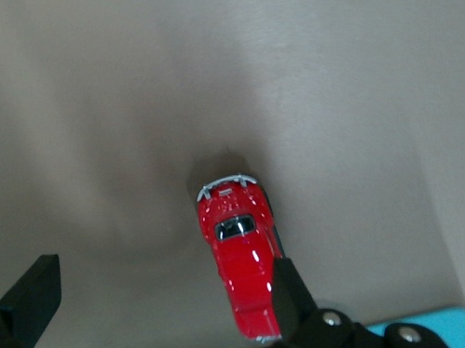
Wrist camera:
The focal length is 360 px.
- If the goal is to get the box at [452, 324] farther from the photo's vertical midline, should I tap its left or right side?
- Left.
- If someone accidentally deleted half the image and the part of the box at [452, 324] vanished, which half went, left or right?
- Right.
